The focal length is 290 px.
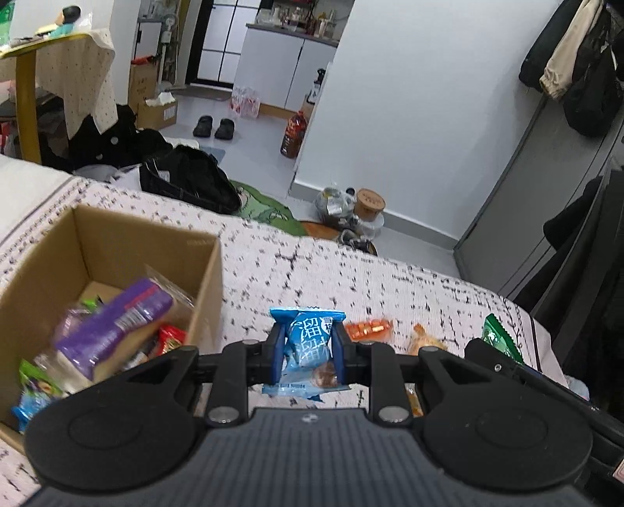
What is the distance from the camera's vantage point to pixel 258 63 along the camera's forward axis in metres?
1.947

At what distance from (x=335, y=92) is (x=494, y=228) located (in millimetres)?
935

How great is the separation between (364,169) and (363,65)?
1.573ft

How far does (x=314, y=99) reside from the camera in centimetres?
135.6

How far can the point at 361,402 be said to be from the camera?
0.247 meters

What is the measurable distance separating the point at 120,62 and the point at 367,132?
1.385 meters

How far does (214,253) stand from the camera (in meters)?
0.212

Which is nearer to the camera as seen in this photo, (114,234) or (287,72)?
(114,234)

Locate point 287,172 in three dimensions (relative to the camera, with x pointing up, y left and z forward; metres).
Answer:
(0.480, 0.117, 1.529)

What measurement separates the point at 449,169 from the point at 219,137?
1.336 m

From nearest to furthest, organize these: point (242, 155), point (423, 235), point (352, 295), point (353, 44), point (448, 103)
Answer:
1. point (352, 295)
2. point (353, 44)
3. point (448, 103)
4. point (423, 235)
5. point (242, 155)

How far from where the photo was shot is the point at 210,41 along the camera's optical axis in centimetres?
219.1

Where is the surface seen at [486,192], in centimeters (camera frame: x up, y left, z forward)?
(33.8, -87.5, 121.1)

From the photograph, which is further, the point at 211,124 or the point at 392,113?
the point at 211,124

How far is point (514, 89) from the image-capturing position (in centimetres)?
85.2

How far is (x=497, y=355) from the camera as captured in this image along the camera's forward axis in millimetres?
141

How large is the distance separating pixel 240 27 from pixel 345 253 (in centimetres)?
290.2

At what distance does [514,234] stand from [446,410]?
1269 mm

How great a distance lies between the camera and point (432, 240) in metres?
1.428

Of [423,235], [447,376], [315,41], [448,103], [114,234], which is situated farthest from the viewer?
[315,41]

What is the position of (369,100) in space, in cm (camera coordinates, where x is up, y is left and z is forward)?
(66.4, -25.2, 105.4)

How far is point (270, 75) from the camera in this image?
79.27 inches

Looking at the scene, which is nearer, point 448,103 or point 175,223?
point 175,223
